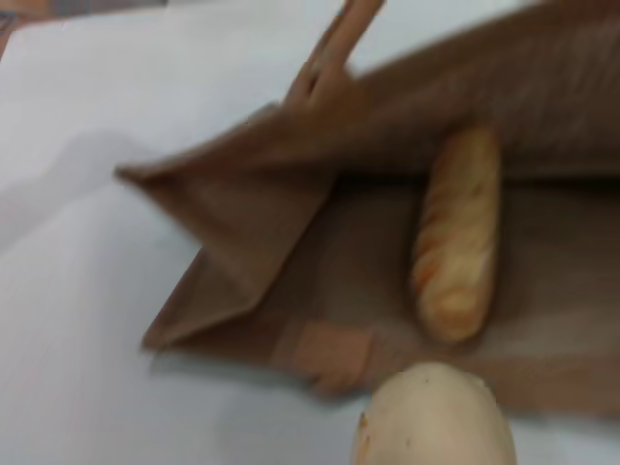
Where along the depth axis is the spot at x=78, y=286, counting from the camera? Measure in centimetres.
~31.3 cm
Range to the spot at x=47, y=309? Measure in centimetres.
~30.4 cm
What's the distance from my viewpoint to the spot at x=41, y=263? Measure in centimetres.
~32.7 cm
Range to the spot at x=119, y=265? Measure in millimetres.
~320 mm
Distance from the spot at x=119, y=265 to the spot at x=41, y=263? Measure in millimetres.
~46 mm
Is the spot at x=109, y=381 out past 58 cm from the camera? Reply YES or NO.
NO
